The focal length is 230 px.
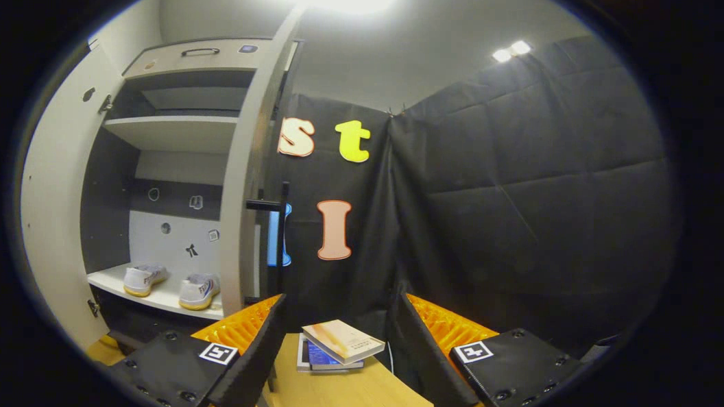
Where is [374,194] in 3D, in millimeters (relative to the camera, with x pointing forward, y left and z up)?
(1121, -66, 53)

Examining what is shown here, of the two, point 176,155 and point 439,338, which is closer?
point 439,338

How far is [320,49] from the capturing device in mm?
998

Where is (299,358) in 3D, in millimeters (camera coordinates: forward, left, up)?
(531, 191, -586)

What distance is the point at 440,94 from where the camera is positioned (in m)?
0.846

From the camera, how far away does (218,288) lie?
420 millimetres

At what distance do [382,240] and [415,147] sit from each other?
0.530 metres

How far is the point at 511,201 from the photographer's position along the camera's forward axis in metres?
0.516

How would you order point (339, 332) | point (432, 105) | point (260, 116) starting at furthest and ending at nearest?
point (432, 105) → point (339, 332) → point (260, 116)

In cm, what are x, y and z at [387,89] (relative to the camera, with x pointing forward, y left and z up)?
(124.3, -17.8, 83.8)

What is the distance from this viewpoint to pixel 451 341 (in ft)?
0.261

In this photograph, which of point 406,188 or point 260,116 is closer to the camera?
point 260,116

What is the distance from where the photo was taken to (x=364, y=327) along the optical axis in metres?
0.952

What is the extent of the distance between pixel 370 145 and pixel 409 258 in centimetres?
69.7

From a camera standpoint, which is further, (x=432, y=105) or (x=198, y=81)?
(x=432, y=105)

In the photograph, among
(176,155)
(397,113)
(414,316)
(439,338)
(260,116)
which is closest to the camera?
(439,338)

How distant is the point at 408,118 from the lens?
41.68 inches

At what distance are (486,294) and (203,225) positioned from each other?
89.5 centimetres

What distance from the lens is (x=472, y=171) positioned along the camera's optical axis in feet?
2.171

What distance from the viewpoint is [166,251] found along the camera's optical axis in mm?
469

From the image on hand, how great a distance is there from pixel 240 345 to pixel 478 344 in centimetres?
10.7

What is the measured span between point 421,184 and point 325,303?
75.5 centimetres

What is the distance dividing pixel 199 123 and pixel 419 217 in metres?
0.871
